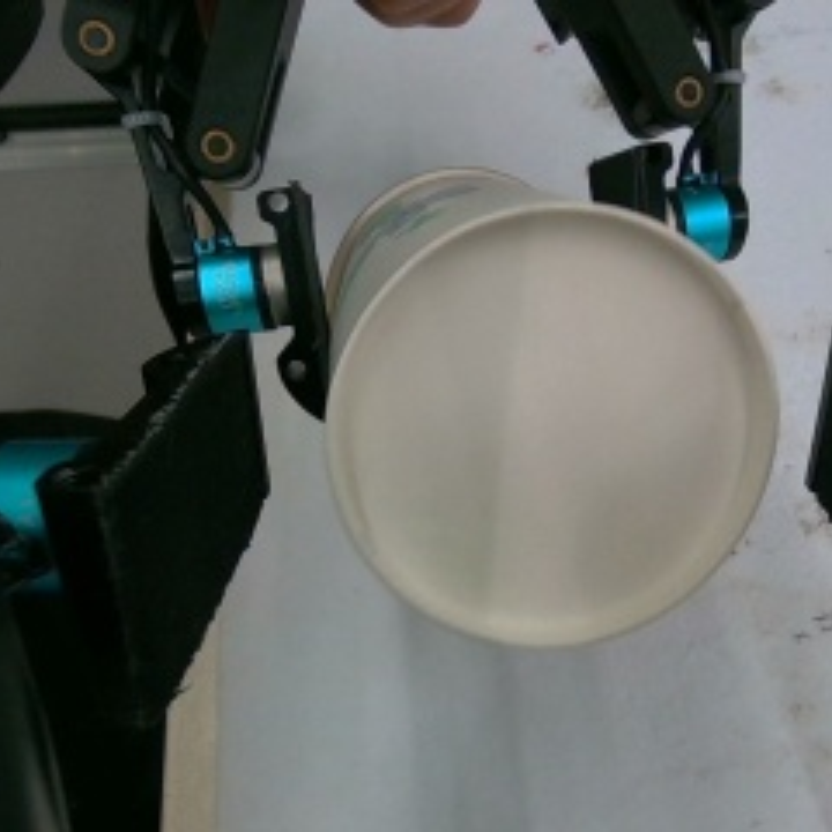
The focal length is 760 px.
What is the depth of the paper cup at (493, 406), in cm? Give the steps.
Physical size ≈ 5.5 cm
Opposite edges: (331, 402), (774, 414)
Apparent size = √((774 - 331)² + (414 - 402)²) = 443 px
Distance = focal length × physical size / apparent size = 760 × 5.5 / 443 = 9.4 cm
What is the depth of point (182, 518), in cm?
8.0
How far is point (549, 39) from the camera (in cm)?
36.1
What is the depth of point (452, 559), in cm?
10.0
